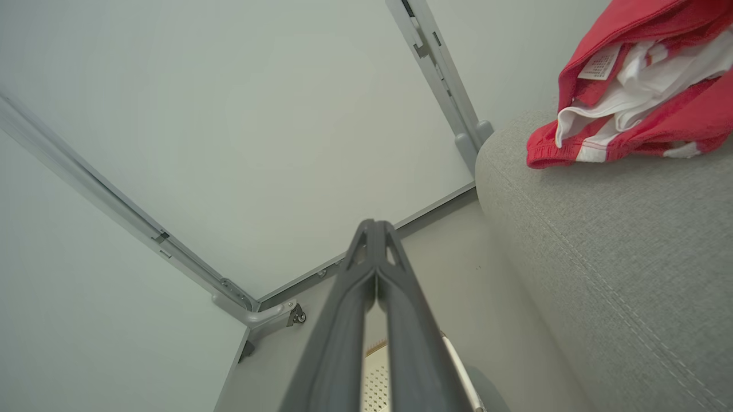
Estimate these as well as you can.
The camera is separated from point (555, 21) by 64.4 centimeters.
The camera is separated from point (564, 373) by 44.6 centimeters.
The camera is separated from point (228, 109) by 74.8 centimeters.
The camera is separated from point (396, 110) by 75.5 centimeters.
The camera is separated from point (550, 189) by 30.3 centimeters.
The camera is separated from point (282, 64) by 69.9 centimeters.
